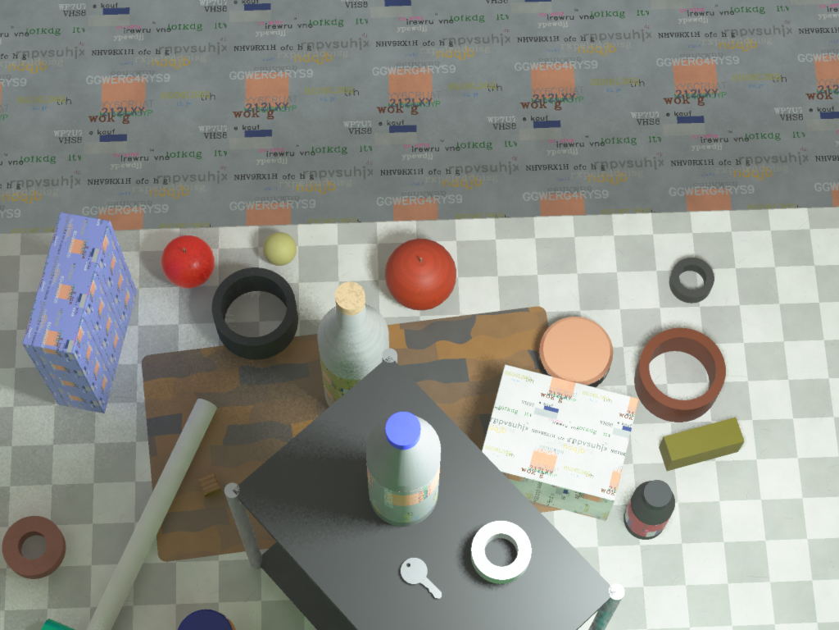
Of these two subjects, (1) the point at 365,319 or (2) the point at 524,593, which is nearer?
(2) the point at 524,593

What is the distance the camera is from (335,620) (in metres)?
1.96

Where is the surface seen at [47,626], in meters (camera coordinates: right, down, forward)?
(-0.405, 0.338, 1.940)

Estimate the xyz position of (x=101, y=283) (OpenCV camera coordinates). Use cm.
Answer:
(-34.4, -3.4, 192.4)

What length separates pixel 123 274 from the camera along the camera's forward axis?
2.02 meters

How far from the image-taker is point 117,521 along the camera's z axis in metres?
2.01

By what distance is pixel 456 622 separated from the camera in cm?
166.2

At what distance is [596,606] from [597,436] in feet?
1.05

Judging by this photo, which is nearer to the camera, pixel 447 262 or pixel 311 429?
pixel 311 429

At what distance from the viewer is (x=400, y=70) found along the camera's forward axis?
3140 mm

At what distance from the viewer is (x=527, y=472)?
1.94 metres

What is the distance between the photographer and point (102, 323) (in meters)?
1.96

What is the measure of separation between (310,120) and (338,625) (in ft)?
4.39

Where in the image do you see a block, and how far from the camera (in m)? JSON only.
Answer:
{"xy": [210, 486], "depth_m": 2.003}

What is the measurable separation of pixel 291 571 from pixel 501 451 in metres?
0.27

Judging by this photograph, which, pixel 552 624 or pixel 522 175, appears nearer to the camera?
pixel 552 624

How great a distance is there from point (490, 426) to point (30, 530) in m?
0.53

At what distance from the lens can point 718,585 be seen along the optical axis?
6.523ft
